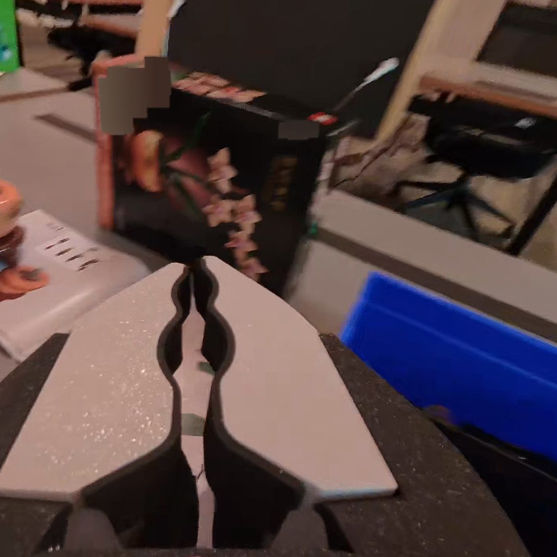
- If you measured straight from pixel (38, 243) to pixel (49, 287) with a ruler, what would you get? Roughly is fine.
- 0.09 m
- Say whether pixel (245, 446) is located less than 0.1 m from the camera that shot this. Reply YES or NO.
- YES
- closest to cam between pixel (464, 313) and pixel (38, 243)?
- Pixel (464, 313)
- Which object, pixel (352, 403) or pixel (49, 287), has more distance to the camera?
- Pixel (49, 287)
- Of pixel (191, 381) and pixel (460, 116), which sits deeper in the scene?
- Pixel (460, 116)
